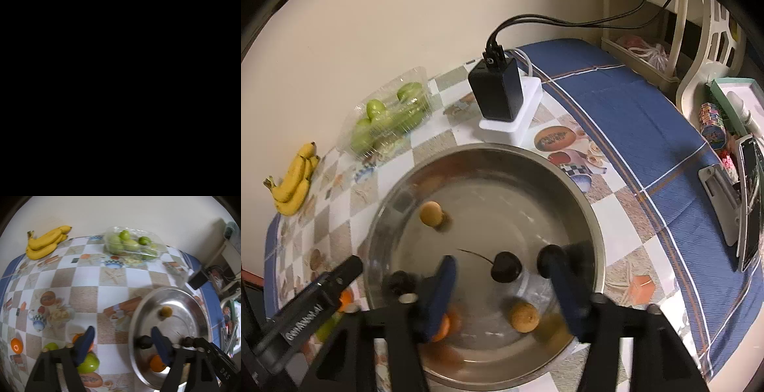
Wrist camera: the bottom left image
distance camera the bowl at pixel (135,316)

15.3 centimetres

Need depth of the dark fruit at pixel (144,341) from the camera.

15.0 centimetres

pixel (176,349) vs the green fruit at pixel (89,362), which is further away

the green fruit at pixel (89,362)

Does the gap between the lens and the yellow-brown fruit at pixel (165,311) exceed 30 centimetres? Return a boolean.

false

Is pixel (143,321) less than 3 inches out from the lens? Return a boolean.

false

